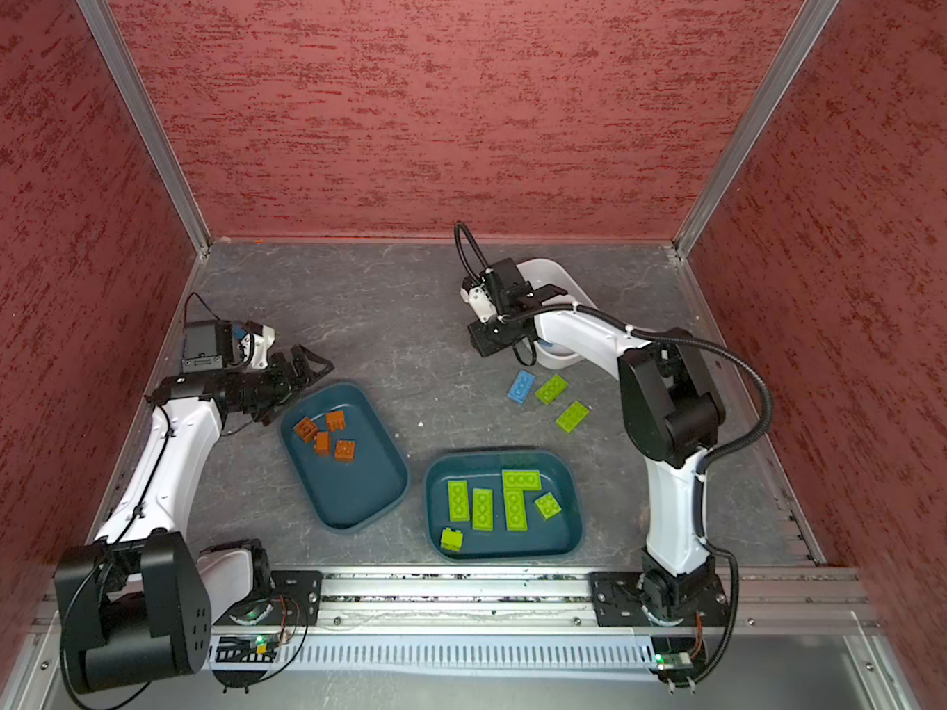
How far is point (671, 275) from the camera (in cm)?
120.4
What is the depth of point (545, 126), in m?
1.03
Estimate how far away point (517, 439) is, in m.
0.93
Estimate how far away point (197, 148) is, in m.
1.09
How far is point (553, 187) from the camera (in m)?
1.16
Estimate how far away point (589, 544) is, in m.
0.82
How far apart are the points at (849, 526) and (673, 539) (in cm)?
41.2
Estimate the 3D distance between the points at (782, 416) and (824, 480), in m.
0.13
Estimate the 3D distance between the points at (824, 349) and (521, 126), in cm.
66.9
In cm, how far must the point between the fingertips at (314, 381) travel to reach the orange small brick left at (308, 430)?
12.4
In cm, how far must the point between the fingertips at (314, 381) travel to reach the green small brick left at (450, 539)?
33.0
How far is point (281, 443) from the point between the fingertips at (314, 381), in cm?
12.4
